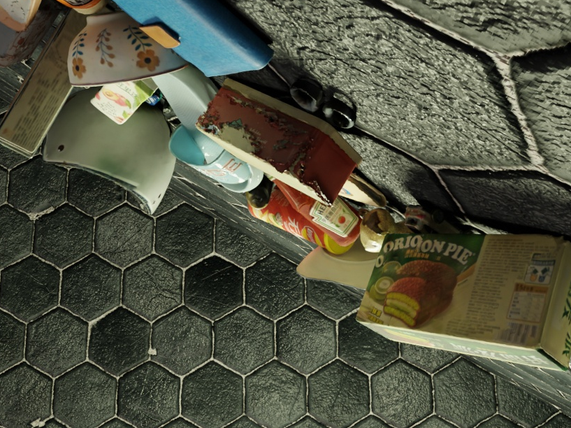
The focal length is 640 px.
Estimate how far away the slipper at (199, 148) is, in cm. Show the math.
Edge pixels: (173, 71), (240, 192)
Physical size across the view ≈ 17.3 cm
Size in the image = √((240 - 173)² + (192 - 71)²) = 138 px
Depth = focal length · physical size / size in the image = 640 · 17.3 / 138 = 80.2 cm
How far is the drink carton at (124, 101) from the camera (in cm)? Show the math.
Edge pixels: (109, 118), (149, 78)
Physical size across the view ≈ 7.6 cm
Size in the image = √((149 - 109)² + (118 - 78)²) = 57 px
Depth = focal length · physical size / size in the image = 640 · 7.6 / 57 = 85.3 cm
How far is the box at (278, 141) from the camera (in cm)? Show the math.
Edge pixels: (210, 101), (347, 179)
Physical size across the view ≈ 16.4 cm
Size in the image = √((347 - 210)² + (179 - 101)²) = 158 px
Depth = focal length · physical size / size in the image = 640 · 16.4 / 158 = 66.4 cm
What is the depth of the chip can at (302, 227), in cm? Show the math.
Edge pixels: (252, 191), (342, 254)
Physical size across the view ≈ 18.8 cm
Size in the image = √((342 - 252)² + (254 - 191)²) = 110 px
Depth = focal length · physical size / size in the image = 640 · 18.8 / 110 = 109.4 cm
